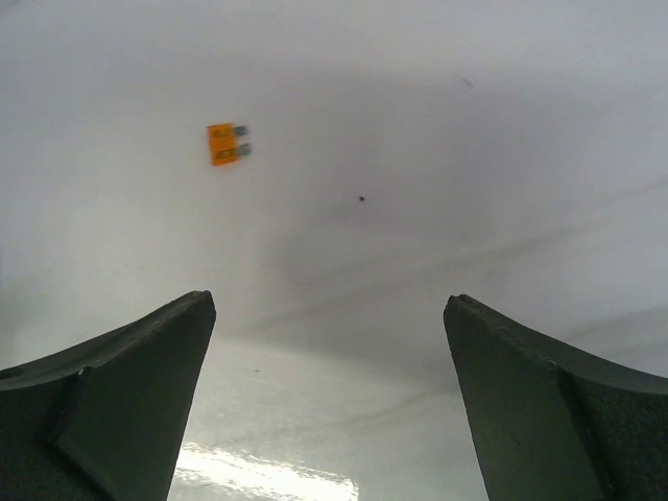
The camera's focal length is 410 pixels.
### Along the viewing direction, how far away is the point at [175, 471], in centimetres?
approx. 18.5 cm

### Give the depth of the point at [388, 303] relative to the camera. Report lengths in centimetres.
approx. 18.2 cm

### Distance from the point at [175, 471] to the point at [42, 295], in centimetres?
approx. 10.6 cm

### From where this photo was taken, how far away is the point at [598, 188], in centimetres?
approx. 17.6 cm

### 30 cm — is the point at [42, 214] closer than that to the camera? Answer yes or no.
yes

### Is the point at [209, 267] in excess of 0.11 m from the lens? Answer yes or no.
yes

